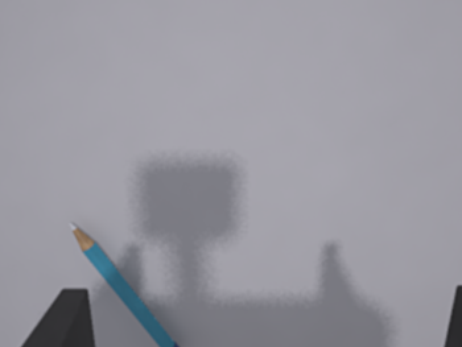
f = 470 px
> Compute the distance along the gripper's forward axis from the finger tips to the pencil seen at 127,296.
about 3.9 inches
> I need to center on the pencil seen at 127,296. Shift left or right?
left
